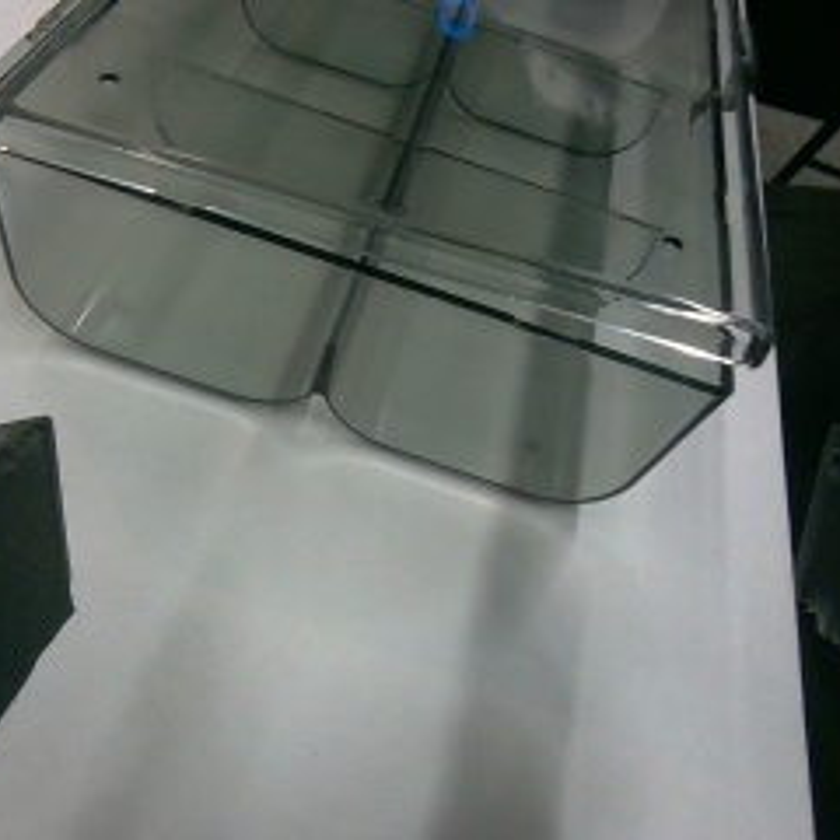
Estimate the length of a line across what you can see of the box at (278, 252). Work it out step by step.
Actual size ≈ 13.1 cm
Edge pixels: (5, 252), (768, 252)
Size in the image = 768 − 5 = 763 px
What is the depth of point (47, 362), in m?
0.148
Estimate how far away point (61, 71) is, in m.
0.131
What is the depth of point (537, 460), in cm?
14.0
